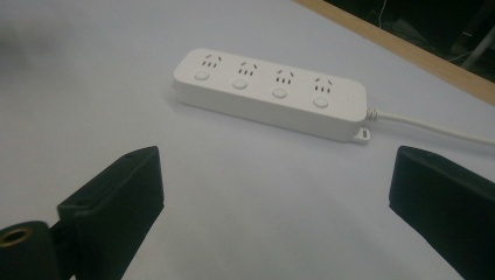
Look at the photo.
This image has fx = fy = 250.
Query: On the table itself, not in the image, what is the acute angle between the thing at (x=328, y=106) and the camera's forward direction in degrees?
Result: 80
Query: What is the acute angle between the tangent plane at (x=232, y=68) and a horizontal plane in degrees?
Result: 0
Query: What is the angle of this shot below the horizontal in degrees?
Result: 50
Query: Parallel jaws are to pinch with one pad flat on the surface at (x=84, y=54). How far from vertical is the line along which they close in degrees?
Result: 0
